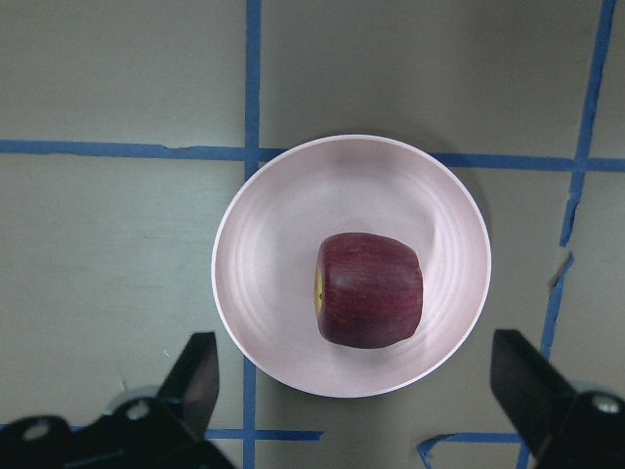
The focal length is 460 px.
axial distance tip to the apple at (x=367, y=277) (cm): 11.3
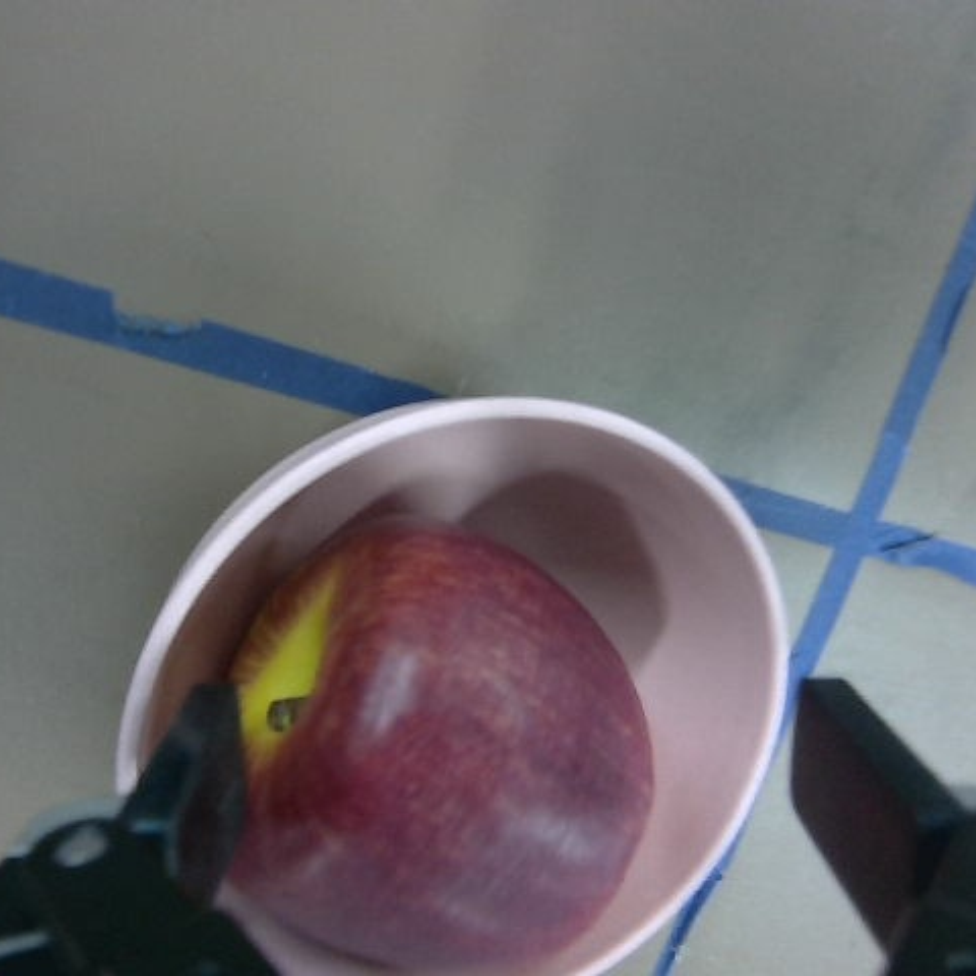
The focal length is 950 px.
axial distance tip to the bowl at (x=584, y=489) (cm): 3.4
